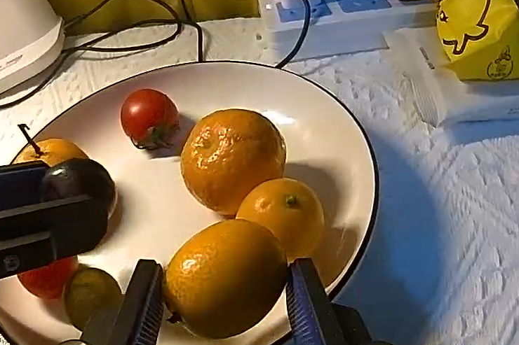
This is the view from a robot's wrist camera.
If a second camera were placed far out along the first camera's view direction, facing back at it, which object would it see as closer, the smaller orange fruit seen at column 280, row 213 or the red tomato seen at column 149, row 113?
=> the red tomato
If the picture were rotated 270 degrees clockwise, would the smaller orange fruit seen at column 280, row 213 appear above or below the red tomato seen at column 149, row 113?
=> above
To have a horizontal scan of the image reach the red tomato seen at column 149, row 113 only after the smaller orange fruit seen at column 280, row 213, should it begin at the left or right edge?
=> right
